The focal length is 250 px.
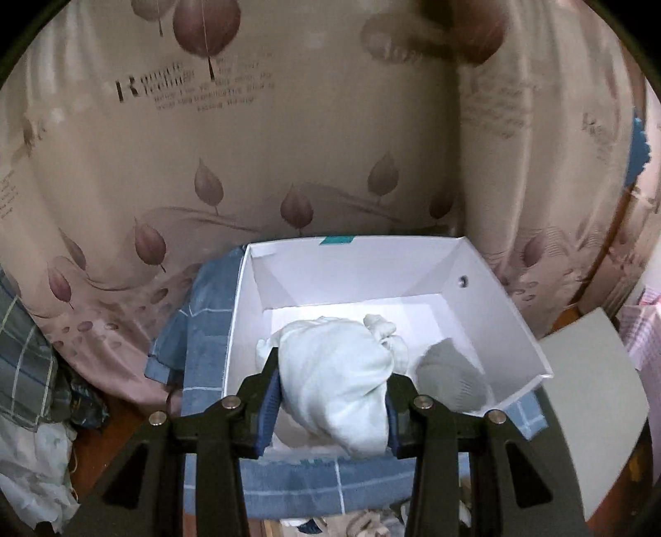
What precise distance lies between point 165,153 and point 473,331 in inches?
20.68

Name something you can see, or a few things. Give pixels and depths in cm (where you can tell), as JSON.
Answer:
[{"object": "leaf-printed curtain", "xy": [248, 165], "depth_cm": 35.3}, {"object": "grey board", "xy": [595, 397]}, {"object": "grey garment", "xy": [450, 380], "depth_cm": 23.8}, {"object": "blue checked cloth", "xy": [207, 331], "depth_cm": 32.7}, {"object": "white cardboard box", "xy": [517, 326], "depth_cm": 21.8}, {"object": "bundled pale mint-white underwear", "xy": [335, 380]}]

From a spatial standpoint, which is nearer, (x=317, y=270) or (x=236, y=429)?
(x=236, y=429)

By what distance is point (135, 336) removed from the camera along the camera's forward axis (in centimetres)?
44.0

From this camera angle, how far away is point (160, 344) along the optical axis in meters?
0.42

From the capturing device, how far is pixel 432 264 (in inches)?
13.44

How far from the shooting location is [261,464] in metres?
0.21

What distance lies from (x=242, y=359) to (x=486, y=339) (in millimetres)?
290

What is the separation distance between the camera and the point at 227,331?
330mm

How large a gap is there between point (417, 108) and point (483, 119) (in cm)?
11.6

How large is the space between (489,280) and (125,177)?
54.6 cm

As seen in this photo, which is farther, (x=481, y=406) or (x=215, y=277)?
(x=215, y=277)

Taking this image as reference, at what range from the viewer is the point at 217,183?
1.206 feet

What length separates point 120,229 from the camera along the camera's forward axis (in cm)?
32.1

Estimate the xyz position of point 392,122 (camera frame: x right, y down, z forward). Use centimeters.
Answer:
(9.6, -23.4, 30.5)

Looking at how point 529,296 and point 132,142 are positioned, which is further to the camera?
point 529,296

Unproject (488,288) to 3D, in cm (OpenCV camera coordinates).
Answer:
(20.1, 0.5, 26.8)

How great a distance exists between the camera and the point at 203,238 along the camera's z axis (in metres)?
0.45
